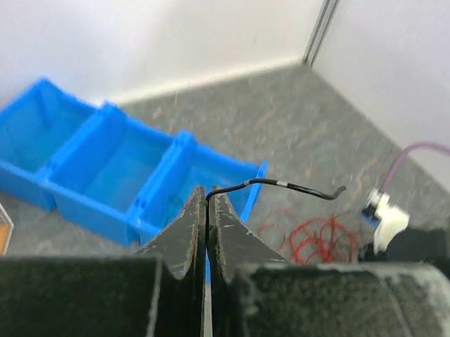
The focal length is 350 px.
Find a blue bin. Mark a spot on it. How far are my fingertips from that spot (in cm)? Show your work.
Where the fingertips would meet: pixel (208, 197), depth ≈ 14.9 cm
Blue bin: pixel (12, 148), depth ≈ 62.8 cm
Forward = object depth - fingertip depth = 62.8 - 14.9 = 47.9 cm
Right of the fingertips ≈ -36.0 cm
Down from the fingertips ≈ -2.5 cm
Distance = sqrt(forward^2 + right^2 + down^2) = sqrt(47.9^2 + (-36.0)^2 + (-2.5)^2) = 60.0 cm
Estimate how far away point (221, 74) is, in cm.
92.3
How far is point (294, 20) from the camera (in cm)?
93.1
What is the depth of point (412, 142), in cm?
84.2
